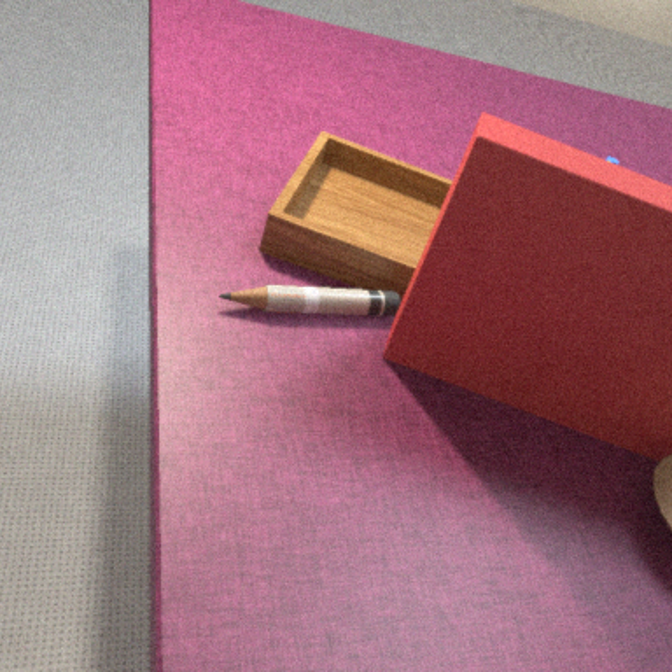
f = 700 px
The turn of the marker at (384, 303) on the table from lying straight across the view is 15 degrees.
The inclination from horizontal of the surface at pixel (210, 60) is 0 degrees.
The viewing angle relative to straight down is 51 degrees.
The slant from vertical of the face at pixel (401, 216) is 90 degrees.
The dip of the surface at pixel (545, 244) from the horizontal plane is 90 degrees.
